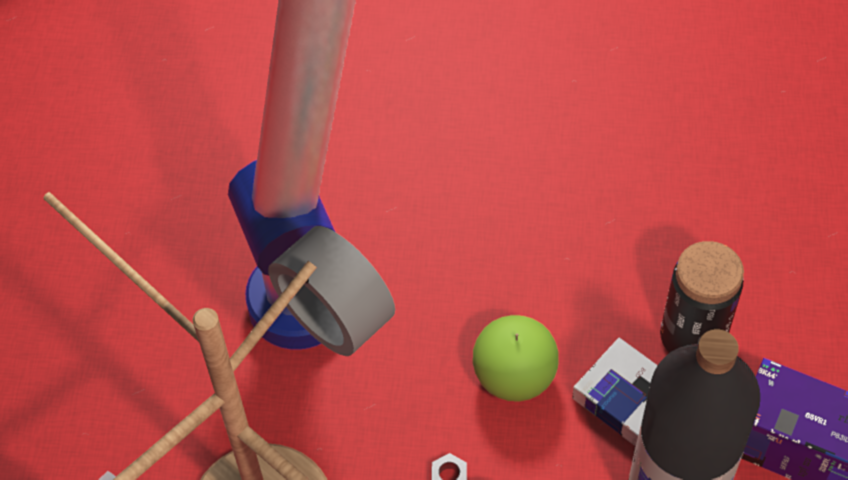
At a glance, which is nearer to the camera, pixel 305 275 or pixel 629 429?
pixel 305 275

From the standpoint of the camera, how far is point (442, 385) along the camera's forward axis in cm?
152.1

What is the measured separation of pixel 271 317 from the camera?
1.211m

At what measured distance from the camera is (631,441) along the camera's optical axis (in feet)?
4.860

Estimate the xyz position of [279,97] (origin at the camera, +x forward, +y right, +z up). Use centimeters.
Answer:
(126.1, -11.6, 11.5)

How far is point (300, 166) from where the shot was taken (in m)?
1.322

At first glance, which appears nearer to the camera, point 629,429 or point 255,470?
point 255,470

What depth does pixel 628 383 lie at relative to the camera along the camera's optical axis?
58.62 inches

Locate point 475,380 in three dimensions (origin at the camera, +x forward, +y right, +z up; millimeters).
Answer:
(1523, 50, -137)

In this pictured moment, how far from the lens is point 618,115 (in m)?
1.685

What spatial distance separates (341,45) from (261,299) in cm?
39.3

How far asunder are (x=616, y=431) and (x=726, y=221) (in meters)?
0.268

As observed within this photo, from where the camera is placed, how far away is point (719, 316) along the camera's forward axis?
144.1 centimetres

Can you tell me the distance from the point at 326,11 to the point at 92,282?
53.9 centimetres

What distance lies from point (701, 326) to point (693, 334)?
0.019 m

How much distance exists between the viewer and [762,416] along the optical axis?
4.631ft

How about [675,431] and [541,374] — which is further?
[541,374]

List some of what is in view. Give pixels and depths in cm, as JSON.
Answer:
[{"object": "bottle", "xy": [697, 413], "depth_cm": 122.0}]
